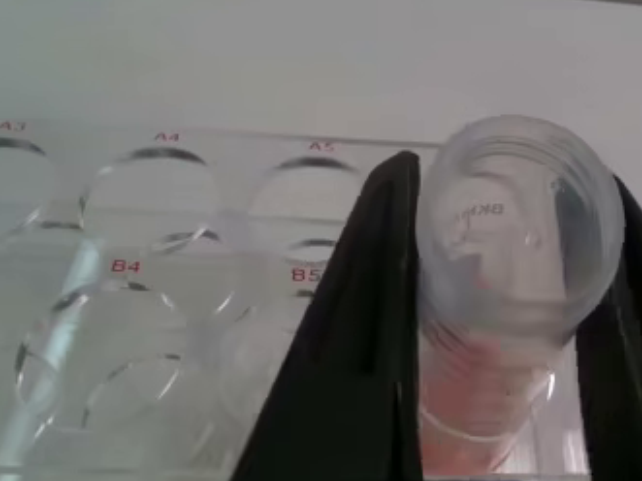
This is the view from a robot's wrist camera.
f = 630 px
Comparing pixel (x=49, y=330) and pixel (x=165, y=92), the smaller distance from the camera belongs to pixel (x=49, y=330).
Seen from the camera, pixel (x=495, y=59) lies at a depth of 26.8 centimetres.
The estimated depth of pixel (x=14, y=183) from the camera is 14.9 centimetres.
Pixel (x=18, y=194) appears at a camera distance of 14.8 centimetres.
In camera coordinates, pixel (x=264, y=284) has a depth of 13.8 centimetres.
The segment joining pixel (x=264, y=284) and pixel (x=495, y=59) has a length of 18.2 centimetres.
